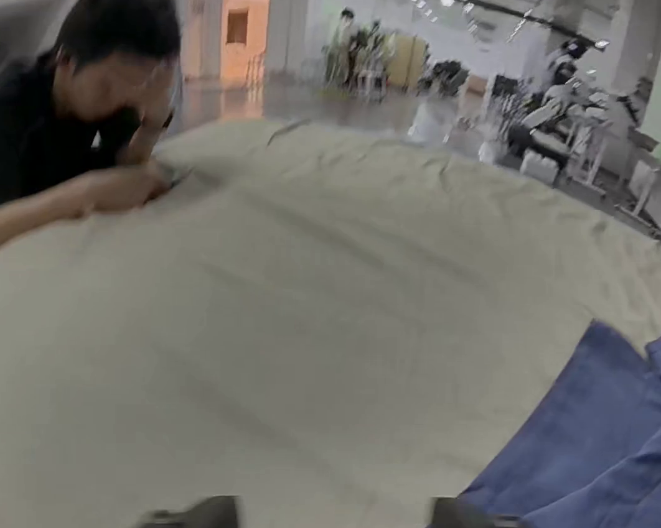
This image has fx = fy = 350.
Prompt: Tell me the distance between point (36,327) and point (288,50).
1. 177.8in 2. 280.0in
Response: 2

Prompt: Looking at this photo, is point (375,305) farther from the camera than point (272,175)?
1. Yes 2. No
Response: 2

Prompt: What's the distance to point (146,318) from the camera position?
1. 5.0in 2. 11.0in
Response: 2

Prompt: Find the distance between point (36,327) and the camera.
1. 17.5in 2. 10.1in 3. 30.3in 4. 52.4in
Response: 2

Prompt: How far is point (92,372) located from point (375,305)?
1. 6.6in 2. 14.7in 3. 9.8in
Response: 3

